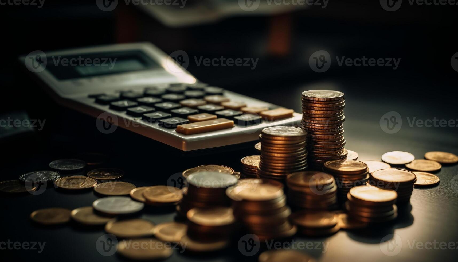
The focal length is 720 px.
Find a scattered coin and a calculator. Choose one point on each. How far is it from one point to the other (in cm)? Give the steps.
Scattered coin: at (117, 205), depth ~ 29.0 cm
Calculator: at (153, 97), depth ~ 40.7 cm
Gap across the image ~ 4.9 cm
Depth gap = 40.7 - 29.0 = 11.7 cm
Total distance = sqrt(gap across the image**2 + depth gap**2) = sqrt(4.9**2 + 11.7**2) = 12.7 cm
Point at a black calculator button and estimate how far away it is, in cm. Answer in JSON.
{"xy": [155, 116], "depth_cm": 35.2}
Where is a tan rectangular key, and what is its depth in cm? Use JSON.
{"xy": [204, 126], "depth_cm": 33.4}
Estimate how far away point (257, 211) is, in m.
0.267
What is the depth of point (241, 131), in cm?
34.0
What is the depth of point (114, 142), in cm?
35.7
